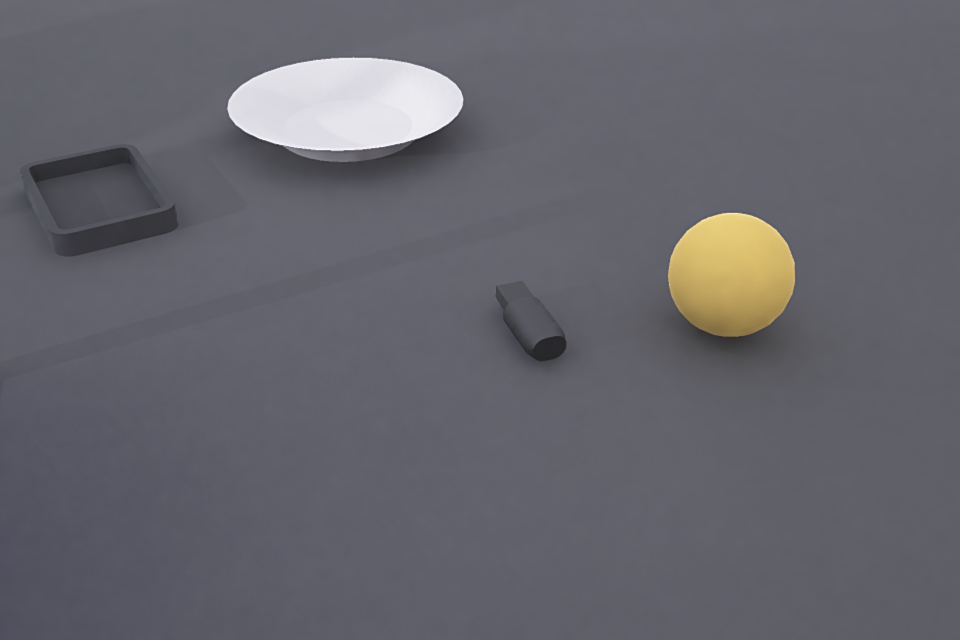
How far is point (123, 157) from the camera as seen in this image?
1.970 ft

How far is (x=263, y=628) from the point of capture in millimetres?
336

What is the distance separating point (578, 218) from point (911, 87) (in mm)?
307

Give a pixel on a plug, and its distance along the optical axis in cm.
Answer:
[530,322], 45.4 cm

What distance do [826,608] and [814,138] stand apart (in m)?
0.378

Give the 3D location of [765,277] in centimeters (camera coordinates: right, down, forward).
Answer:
(11.9, -1.8, 43.8)

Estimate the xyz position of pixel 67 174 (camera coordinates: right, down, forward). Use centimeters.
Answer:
(-23.1, -8.2, 58.9)

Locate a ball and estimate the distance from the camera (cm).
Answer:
[731, 274], 43.7 cm

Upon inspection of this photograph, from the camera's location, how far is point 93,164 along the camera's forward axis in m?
0.594

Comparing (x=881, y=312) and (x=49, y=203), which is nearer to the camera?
(x=881, y=312)

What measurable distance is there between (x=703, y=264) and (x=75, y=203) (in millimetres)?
335

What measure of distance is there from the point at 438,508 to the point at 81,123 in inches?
16.01

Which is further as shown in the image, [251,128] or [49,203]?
[251,128]

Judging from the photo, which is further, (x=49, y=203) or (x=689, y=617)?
(x=49, y=203)

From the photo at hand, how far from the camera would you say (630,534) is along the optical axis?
0.372 metres

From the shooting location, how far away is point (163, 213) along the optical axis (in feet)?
1.761

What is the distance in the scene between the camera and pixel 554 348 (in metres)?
0.452

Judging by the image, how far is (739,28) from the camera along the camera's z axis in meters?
0.813

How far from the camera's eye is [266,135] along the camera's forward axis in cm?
60.8
